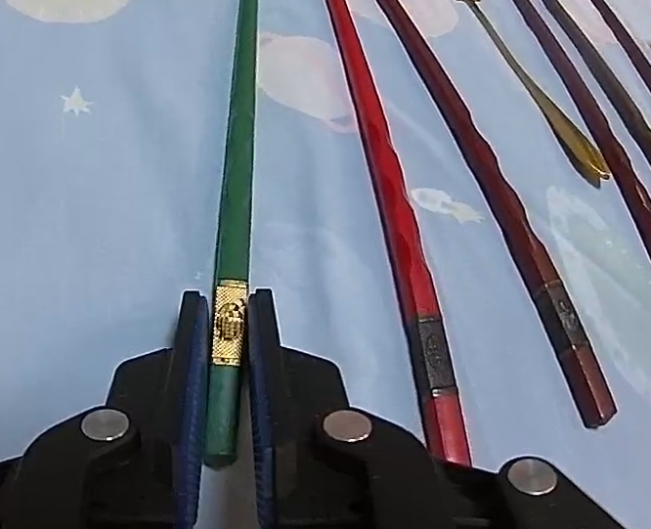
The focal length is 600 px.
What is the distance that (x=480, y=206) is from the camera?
0.167 metres

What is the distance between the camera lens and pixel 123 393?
8.7 centimetres

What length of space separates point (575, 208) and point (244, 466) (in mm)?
125

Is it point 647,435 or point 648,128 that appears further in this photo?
point 648,128

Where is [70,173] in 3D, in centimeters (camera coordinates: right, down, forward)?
(-6.2, -2.1, 13.7)

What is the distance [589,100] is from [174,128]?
153mm

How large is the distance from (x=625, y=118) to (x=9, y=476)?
227mm

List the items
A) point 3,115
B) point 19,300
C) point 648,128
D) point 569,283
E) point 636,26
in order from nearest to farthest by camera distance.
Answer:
1. point 19,300
2. point 3,115
3. point 569,283
4. point 648,128
5. point 636,26

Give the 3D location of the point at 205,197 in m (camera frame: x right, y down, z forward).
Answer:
(-0.029, -0.016, 0.145)

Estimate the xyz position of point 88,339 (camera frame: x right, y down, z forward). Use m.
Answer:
(-0.049, 0.017, 0.120)

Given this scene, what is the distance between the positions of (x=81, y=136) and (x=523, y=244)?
0.122 metres

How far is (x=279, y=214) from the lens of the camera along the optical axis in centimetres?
14.8

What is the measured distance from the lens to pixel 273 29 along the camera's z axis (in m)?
0.183

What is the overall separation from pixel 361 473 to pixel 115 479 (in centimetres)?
3.1

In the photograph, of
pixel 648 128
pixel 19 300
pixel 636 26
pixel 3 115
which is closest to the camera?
pixel 19 300

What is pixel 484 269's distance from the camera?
15.6cm

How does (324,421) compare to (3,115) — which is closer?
(324,421)

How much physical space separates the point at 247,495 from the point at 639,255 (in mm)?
138

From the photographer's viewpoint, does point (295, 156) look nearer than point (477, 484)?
No

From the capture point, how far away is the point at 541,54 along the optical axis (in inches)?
8.53

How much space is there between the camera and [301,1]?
19.4 cm

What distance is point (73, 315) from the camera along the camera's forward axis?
4.76 inches

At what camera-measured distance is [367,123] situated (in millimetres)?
169
